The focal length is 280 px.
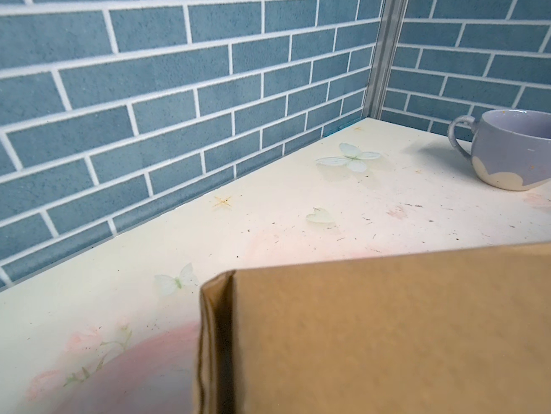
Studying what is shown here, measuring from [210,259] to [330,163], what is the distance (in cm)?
28.8

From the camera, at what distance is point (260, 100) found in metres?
0.484

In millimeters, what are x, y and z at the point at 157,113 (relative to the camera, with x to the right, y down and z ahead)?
(-153, -109, 358)

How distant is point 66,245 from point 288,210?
0.940 feet

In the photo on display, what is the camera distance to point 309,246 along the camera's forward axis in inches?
13.02

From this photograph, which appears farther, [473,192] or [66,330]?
[473,192]

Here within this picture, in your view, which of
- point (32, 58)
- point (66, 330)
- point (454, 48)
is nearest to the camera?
point (66, 330)

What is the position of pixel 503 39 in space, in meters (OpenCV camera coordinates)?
(0.396, -0.271, 0.574)

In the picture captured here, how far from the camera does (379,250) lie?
33.0 cm

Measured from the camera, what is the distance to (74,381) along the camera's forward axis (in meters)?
0.194

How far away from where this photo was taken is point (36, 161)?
0.910ft

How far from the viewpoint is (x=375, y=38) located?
26.66 inches

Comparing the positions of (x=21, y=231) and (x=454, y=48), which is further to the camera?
(x=454, y=48)

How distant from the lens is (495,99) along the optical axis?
1.992 ft

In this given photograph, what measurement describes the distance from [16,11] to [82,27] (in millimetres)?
50

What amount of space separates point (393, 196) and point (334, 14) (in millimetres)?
332

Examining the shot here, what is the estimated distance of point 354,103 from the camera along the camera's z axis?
716 mm

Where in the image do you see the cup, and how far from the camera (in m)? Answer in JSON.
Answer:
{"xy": [523, 147], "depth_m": 0.397}
